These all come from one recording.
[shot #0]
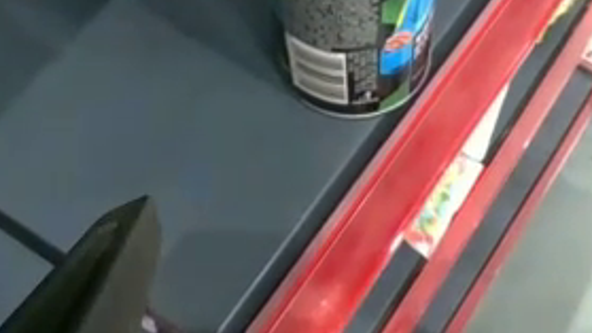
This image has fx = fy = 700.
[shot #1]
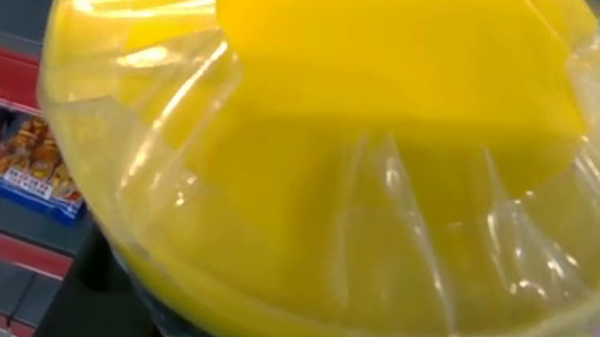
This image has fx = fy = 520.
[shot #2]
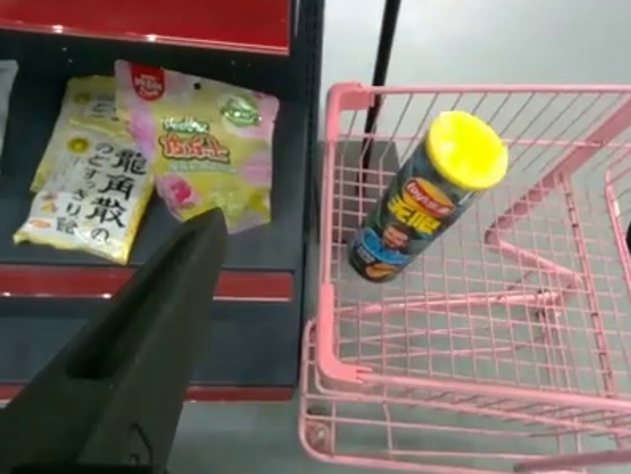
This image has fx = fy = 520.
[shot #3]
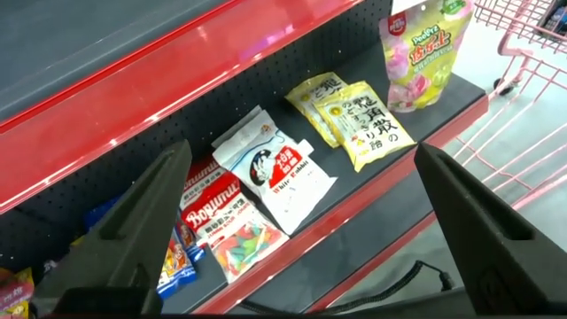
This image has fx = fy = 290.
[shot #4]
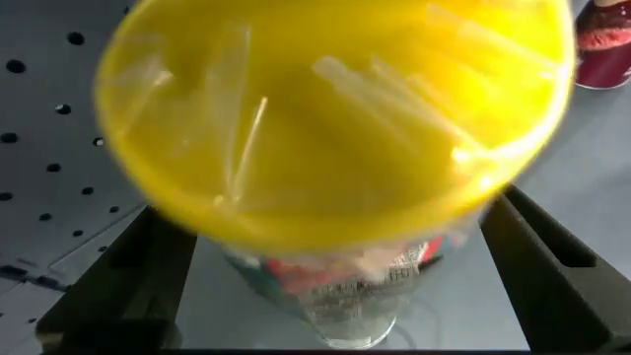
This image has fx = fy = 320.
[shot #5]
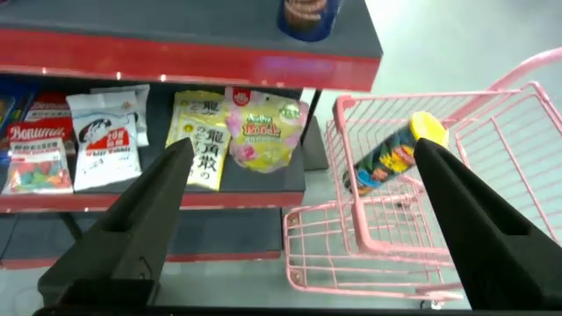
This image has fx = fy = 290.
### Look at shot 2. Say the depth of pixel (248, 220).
About 68.5cm

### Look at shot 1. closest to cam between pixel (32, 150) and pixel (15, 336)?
Pixel (32, 150)

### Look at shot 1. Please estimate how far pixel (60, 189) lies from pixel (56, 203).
About 2.1cm

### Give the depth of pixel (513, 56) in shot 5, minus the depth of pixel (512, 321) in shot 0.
100.6cm

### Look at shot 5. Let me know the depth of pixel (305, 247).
About 110.0cm

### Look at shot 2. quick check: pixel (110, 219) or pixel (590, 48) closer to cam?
Pixel (110, 219)

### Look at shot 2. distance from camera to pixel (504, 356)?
About 111.2cm

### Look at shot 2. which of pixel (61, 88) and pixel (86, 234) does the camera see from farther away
Pixel (61, 88)

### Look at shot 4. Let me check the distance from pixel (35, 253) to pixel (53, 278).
About 3.0cm

